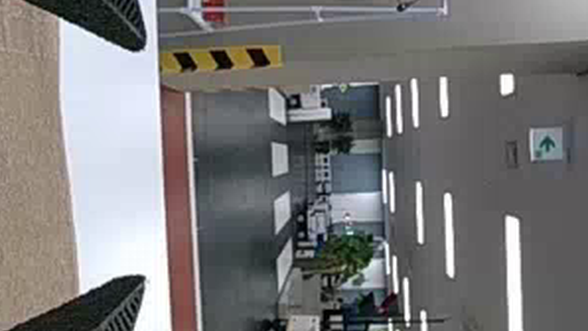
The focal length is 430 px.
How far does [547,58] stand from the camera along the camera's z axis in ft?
7.449

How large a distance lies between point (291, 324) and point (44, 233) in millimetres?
5634

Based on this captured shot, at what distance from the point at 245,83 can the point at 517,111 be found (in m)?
2.526

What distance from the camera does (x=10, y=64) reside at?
14.07 inches

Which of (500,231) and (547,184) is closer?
(547,184)

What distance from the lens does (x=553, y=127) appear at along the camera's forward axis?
310.0 cm

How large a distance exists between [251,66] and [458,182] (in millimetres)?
4403

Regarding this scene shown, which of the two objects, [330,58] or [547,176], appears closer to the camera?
[330,58]

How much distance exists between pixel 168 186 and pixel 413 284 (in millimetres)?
6777

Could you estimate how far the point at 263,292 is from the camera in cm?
563.0

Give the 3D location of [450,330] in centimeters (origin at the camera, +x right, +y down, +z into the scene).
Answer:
(240.0, 251.9, 639.5)

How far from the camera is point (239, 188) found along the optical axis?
15.392 feet

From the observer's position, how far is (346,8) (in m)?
1.828

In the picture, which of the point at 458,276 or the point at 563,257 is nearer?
the point at 563,257

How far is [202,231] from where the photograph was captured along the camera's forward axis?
3419 millimetres

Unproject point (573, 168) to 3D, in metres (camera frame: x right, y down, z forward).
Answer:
(1.948, 0.021, 2.856)

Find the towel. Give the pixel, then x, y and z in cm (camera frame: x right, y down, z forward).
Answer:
(12, 174), at (-22.8, 0.7, 35.8)

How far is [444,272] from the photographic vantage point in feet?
21.845
